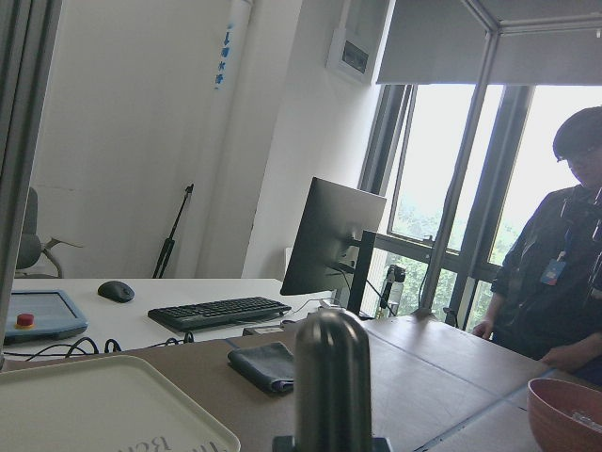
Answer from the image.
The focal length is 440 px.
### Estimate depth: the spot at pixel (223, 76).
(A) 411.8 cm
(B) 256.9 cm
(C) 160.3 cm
B

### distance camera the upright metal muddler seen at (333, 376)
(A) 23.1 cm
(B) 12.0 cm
B

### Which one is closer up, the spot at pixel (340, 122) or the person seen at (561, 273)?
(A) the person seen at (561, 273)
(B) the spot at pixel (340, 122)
A

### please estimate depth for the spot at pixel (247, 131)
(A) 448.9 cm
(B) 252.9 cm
B

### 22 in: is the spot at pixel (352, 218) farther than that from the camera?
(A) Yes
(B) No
A

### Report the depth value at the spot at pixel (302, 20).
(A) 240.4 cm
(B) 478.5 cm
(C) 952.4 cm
A

